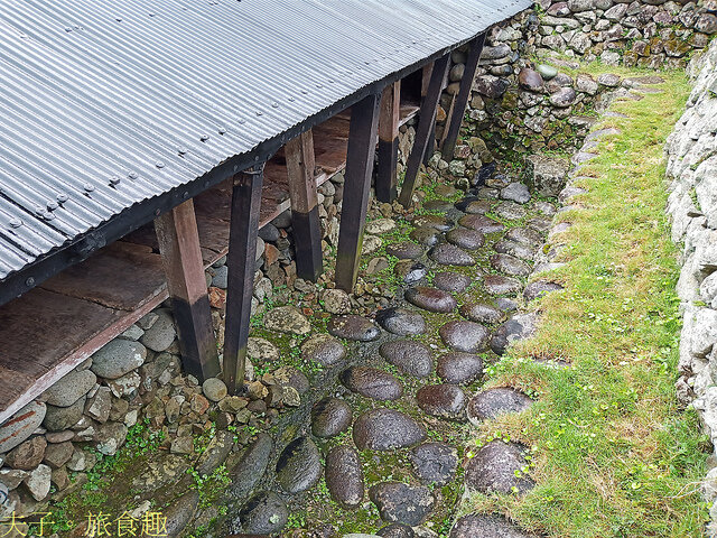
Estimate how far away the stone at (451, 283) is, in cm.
405.4
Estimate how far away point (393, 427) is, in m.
2.074
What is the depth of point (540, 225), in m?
3.803
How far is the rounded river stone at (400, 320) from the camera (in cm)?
290.2
